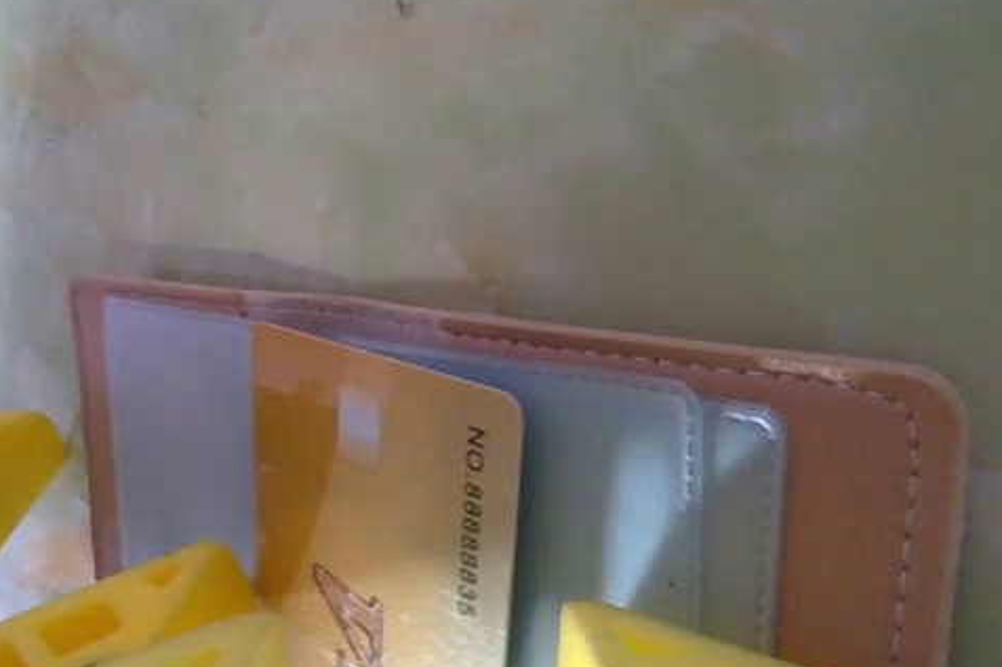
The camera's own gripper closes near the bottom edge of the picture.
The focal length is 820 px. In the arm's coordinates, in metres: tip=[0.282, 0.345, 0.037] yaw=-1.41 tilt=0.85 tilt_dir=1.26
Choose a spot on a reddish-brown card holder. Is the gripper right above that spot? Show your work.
Reddish-brown card holder: at (864, 493)
Spot straight below the gripper: (516, 598)
Error right in the picture: about 0.039 m
Error up in the picture: about 0.020 m
Picture right, in the arm's axes = (cos(yaw), sin(yaw)) = (cos(-1.41), sin(-1.41)) = (0.160, -0.987)
Picture up, in the arm's axes = (-sin(yaw), cos(yaw)) = (0.987, 0.160)
Move = error right * picture right + error up * picture up = 0.039 * (0.160, -0.987) + 0.020 * (0.987, 0.160) = (0.026, -0.035) m
Goal = tip + move = (0.282, 0.345) + (0.026, -0.035) = (0.308, 0.310) m
Length of the move = sqrt(0.026^2 + (-0.035)^2) = 0.044 m
Lined up (within 0.02 m)? 0.044 >= 0.02, so no
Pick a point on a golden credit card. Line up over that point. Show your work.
Golden credit card: at (401, 535)
Spot straight below the gripper: (516, 598)
Error right in the picture: about -0.020 m
Error up in the picture: about 0.004 m
Picture right, in the arm's axes = (cos(yaw), sin(yaw)) = (cos(-1.41), sin(-1.41)) = (0.160, -0.987)
Picture up, in the arm's axes = (-sin(yaw), cos(yaw)) = (0.987, 0.160)
Move = error right * picture right + error up * picture up = -0.020 * (0.160, -0.987) + 0.004 * (0.987, 0.160) = (0.001, 0.020) m
Goal = tip + move = (0.282, 0.345) + (0.001, 0.020) = (0.283, 0.365) m
Length of the move = sqrt(0.001^2 + 0.020^2) = 0.02002 m
Already lined up (within 0.02 m)? 0.02002 >= 0.02, so no
